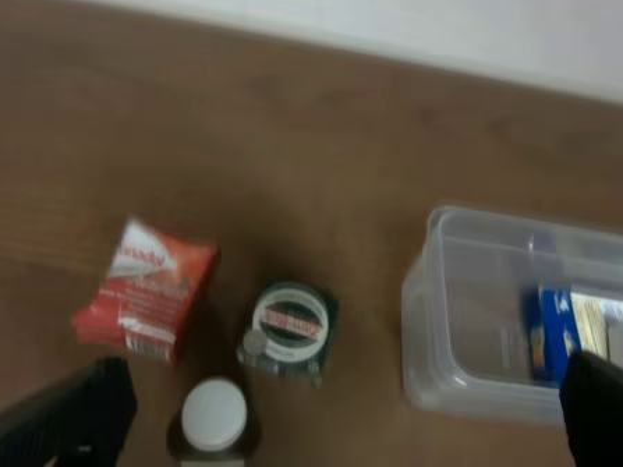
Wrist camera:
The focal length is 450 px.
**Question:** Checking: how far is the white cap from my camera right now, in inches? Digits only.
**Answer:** 8.5

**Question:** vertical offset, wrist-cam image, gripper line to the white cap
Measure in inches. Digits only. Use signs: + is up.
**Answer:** -4.2

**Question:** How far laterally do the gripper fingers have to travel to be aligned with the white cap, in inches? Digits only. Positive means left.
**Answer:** 2.3

